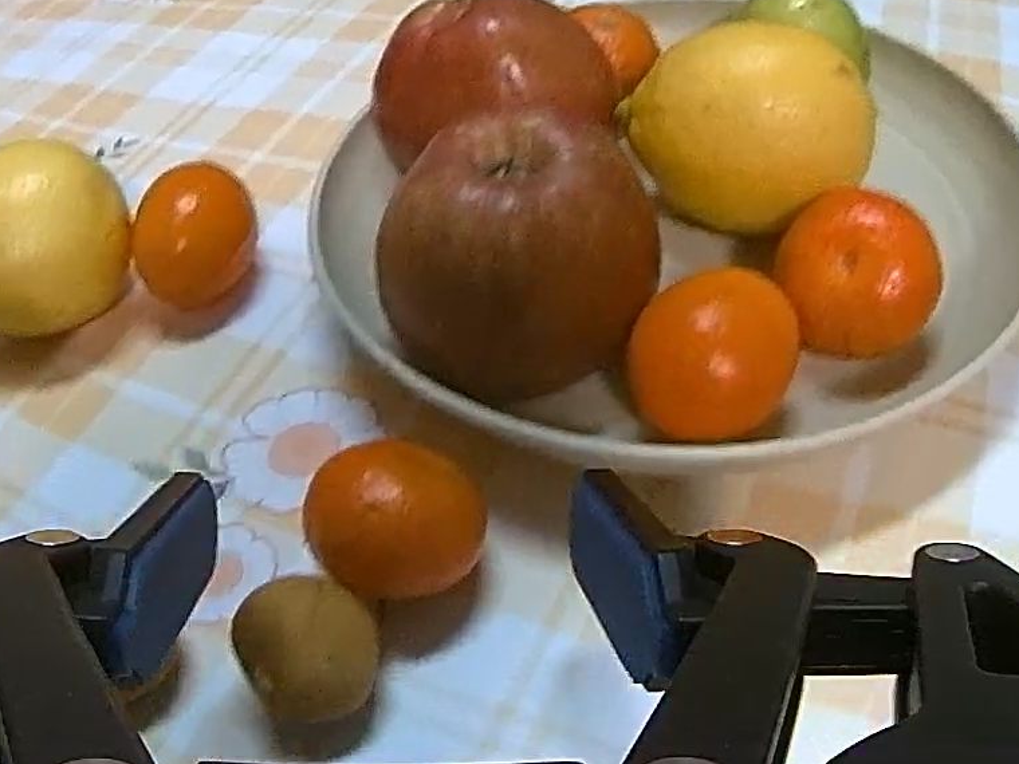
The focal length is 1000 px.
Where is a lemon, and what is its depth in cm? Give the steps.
Location: (31, 235)
Edges: (28, 141), (28, 337)
Span in the image = 337 - 141 = 196 px
Physical span ≈ 5.5 cm
Depth = focal length × physical span / span in the image = 1000 × 5.5 / 196 = 28.1 cm
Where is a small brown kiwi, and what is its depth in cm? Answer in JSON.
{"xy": [299, 634], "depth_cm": 16.8}
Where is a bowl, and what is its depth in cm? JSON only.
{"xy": [955, 157], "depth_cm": 25.4}
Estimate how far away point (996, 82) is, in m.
0.30
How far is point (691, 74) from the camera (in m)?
0.23
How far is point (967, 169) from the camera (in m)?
0.25
